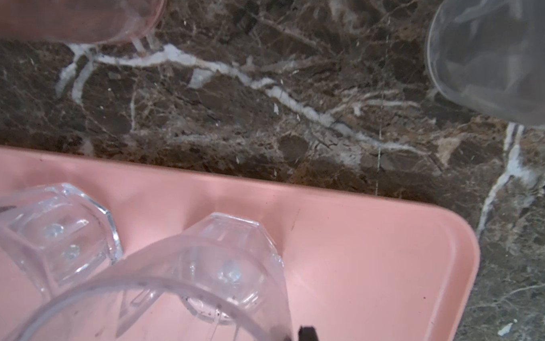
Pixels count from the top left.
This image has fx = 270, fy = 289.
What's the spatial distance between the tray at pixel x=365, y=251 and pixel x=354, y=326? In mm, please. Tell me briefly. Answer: I get 52 millimetres.
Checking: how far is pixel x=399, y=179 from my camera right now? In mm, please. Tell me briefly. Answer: About 149 millimetres.
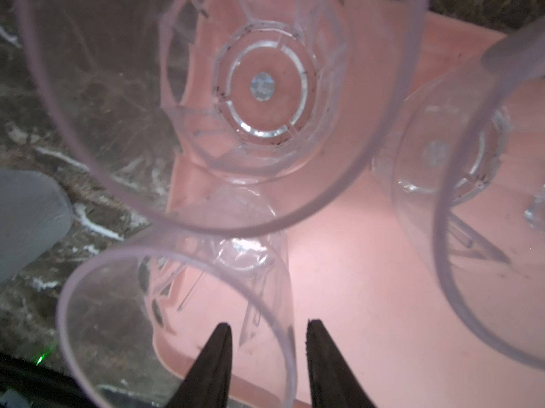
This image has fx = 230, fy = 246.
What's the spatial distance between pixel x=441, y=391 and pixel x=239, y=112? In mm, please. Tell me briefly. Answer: I get 242 millimetres.
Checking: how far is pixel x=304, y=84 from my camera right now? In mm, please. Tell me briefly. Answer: About 125 millimetres.
